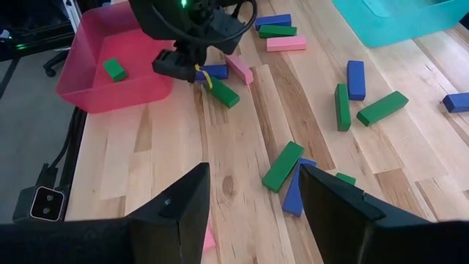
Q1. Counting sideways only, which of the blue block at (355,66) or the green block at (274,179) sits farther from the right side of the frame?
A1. The green block

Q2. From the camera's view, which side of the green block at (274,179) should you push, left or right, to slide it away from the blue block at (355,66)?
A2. Right

